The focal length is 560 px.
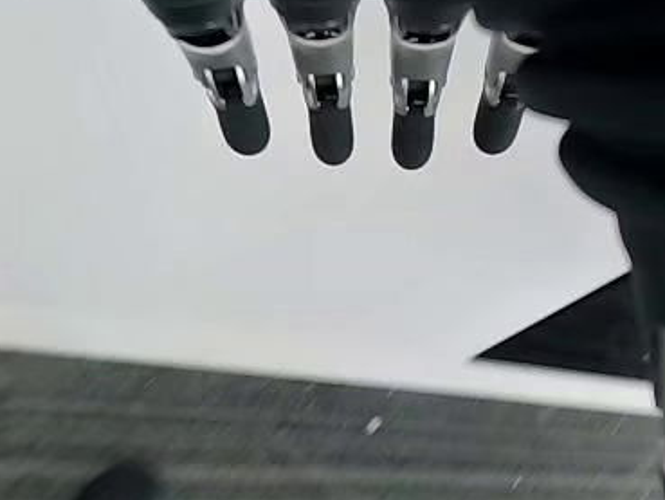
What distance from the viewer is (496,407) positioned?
2.167 feet

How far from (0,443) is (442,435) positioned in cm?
41.7

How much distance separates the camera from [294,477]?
1.805 ft

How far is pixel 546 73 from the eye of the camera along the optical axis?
6.2cm

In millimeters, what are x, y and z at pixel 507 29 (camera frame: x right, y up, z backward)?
(21, 27, -68)

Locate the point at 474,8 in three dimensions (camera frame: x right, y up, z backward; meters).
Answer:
(0.017, 0.029, -0.069)

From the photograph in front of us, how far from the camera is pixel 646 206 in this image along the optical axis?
0.056 meters

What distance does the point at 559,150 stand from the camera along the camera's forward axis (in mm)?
67

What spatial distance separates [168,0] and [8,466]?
50.8 centimetres

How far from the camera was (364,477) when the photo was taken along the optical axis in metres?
0.573

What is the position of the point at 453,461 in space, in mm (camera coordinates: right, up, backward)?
(135, -241, -613)

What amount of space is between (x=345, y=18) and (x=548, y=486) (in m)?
0.662

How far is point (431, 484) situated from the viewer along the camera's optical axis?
0.592 meters

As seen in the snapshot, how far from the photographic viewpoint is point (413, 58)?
0.142 m

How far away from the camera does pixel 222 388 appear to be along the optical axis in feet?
1.859
